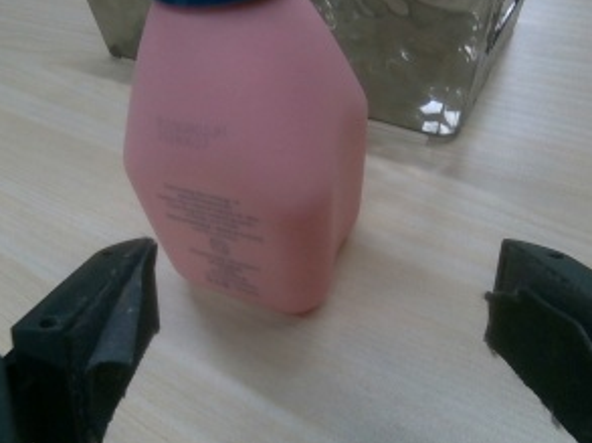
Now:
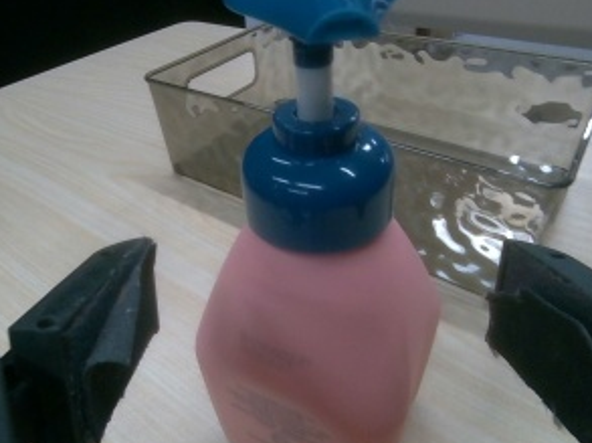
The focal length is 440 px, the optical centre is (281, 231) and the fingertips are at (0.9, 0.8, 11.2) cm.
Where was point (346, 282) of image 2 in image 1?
[249, 40]
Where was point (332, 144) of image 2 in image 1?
out of view
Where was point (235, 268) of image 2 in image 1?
[146, 52]
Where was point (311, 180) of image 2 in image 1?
out of view
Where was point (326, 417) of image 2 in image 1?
[250, 196]
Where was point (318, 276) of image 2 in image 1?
[222, 33]
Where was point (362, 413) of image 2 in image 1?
[284, 188]
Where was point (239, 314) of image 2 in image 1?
[153, 101]
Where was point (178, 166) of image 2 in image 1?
[115, 49]
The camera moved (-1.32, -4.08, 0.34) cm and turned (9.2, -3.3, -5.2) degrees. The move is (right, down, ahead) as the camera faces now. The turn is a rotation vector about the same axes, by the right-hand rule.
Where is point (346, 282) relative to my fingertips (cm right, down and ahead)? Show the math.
Match in image 1: (249, 40)
Lens distortion: small
Without the rotation = (249, 40) rotated by (-9.2, 3.3, 5.2) degrees = (289, 118)
Shift in y = 118 − 282 = -164 px
Pixels from centre = 118 − 231 = -113 px
Depth = (focal length × move down − pixels from centre × move ahead) ÷ shift = (440 × (-4.08) − (-113) × 0.34) ÷ (-164) = (-1795.2 − (-38.42)) ÷ (-164) = -1756.78 ÷ (-164) = 10.7 cm
Right of the camera = (x − centre x) × depth ÷ focal length = (346 − 281) × 10.7 ÷ 440 = 1.6 cm
Down from the camera = (y − centre y) × depth ÷ focal length = (282 − 231) × 10.7 ÷ 440 = 1.2 cm
Offset = (right, down, depth) − fingertips = (1.6, 1.2, 10.7) − (0.9, 0.8, 11.2) = (0.7, 0.4, -0.5) cm
If I closed now, would that point be between the fingertips? yes
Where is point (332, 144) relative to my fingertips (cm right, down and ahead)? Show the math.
Match in image 1: out of view, so can't triangulate
Estimated depth ≈ 9.5 cm
Right of the camera = (x − centre x) × depth ÷ focal length = (332 − 281) × 9.5 ÷ 440 = 1.1 cm
Down from the camera = (y − centre y) × depth ÷ focal length = (144 − 231) × 9.5 ÷ 440 = -1.9 cm
Offset = (right, down, depth) − fingertips = (1.1, -1.9, 9.5) − (0.9, 0.8, 11.2) = (0.2, -2.7, -1.7) cm
If I closed now, would that point be between the fingertips? no
